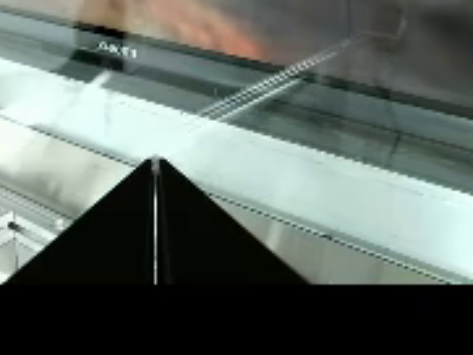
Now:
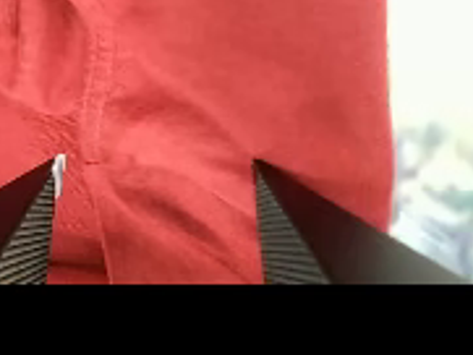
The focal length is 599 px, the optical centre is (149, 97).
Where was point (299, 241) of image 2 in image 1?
on the gripper
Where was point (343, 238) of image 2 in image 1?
on the gripper
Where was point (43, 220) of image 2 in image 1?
on the gripper
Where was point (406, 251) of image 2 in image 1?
on the gripper
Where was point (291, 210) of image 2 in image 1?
on the gripper
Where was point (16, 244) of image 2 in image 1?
on the gripper
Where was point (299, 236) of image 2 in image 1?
on the gripper
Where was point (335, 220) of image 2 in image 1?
on the gripper
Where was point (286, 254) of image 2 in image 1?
on the gripper
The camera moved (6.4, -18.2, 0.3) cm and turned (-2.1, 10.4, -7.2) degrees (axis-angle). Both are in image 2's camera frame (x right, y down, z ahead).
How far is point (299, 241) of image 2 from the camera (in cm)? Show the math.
In image 1: it moves with the camera, so can't triangulate
Estimated depth ~ 15.0 cm
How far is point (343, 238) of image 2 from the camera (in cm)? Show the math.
In image 1: it moves with the camera, so can't triangulate
Estimated depth ~ 14.0 cm
